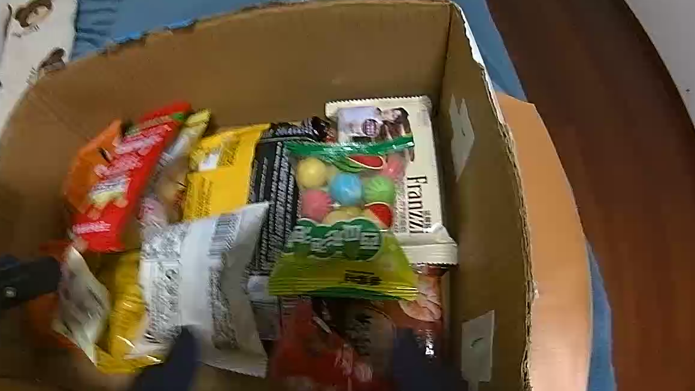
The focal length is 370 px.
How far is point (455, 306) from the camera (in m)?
0.18
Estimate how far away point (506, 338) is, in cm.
11.2
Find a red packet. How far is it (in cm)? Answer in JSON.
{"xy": [106, 226], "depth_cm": 20.2}
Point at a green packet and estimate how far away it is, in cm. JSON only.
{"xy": [342, 250], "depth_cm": 16.7}
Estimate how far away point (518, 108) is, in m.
0.24
